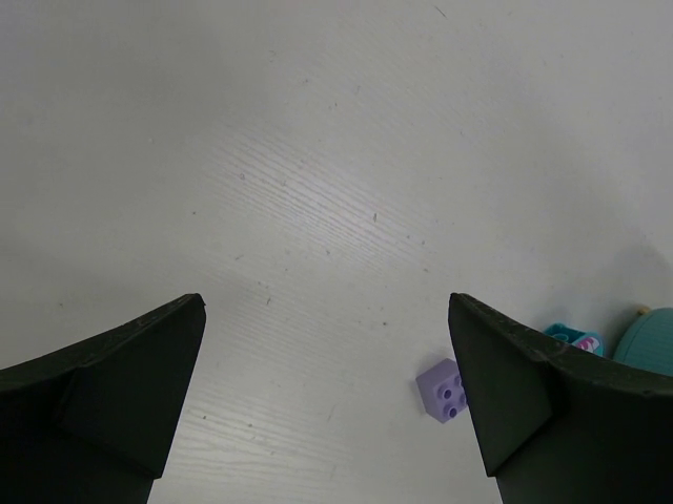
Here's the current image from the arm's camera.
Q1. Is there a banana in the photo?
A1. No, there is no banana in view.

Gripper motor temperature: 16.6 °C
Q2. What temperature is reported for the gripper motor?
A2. 16.6 °C

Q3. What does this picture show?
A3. A gripper with two dark fingers is over a pale, speckled surface, with a purple toy brick and some teal objects near the right finger.

Q4. Compute the depth of the lavender lego at x=447, y=390 in camera coordinates.
A4. Roughly 287 mm

Q5. What's the camera depth reading for the point at x=564, y=236?
A5. Roughly 357 mm

Q6. What margin of depth does the point at x=430, y=392 have over the point at x=544, y=372?
A6. Roughly 207 mm

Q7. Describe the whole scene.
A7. The view looks down on a mostly empty, pale grey surface dotted with small dark specks. Two dark gripper fingers reach in from the lower left and lower right corners. A purple toy brick and a couple of teal objects, one with a pink part, are partly hidden by the right finger.

Q8. how far away is the point at x=293, y=101 from the camera in this shot
A8. Roughly 237 mm

